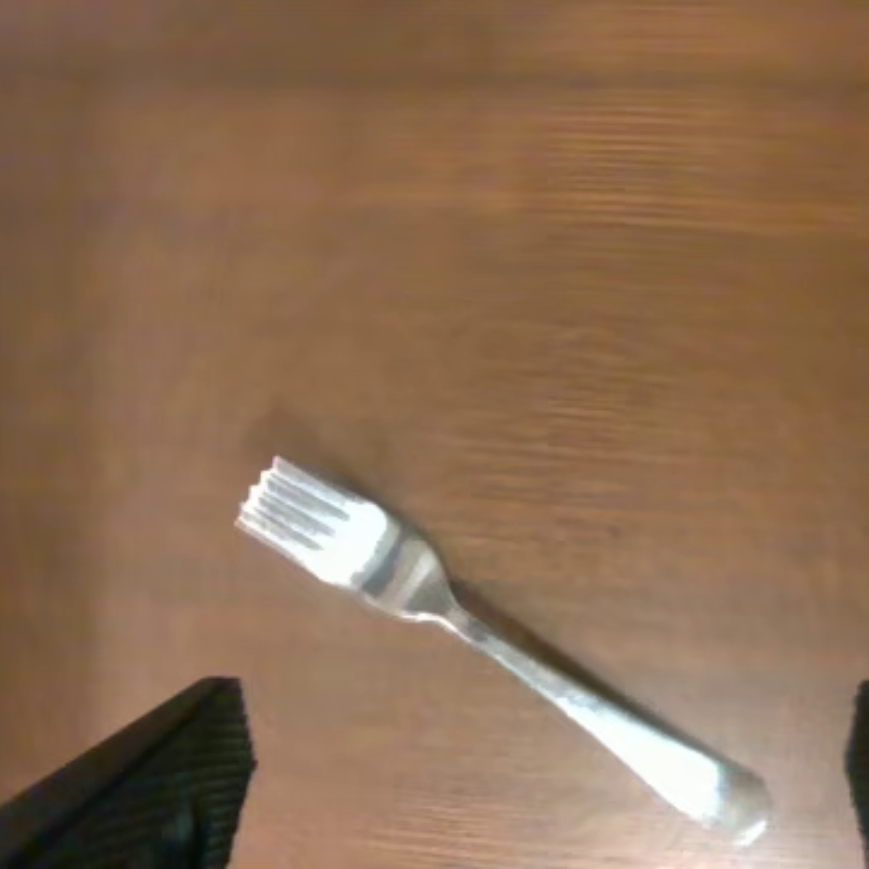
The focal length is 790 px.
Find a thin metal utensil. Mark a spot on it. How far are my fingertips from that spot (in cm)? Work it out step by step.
Where the fingertips would meet: pixel (539, 719), depth ≈ 9.5 cm
Thin metal utensil: pixel (351, 544), depth ≈ 25.1 cm
Forward = object depth - fingertip depth = 25.1 - 9.5 = 15.6 cm
Right of the fingertips ≈ -6.1 cm
Down from the fingertips ≈ 0.1 cm
Straight-line distance = √(forward² + right² + down²) = √(15.6² + (-6.1)² + 0.1²) = 16.8 cm
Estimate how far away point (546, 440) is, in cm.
25.2
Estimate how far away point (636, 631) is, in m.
0.25
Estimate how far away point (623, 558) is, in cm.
25.2
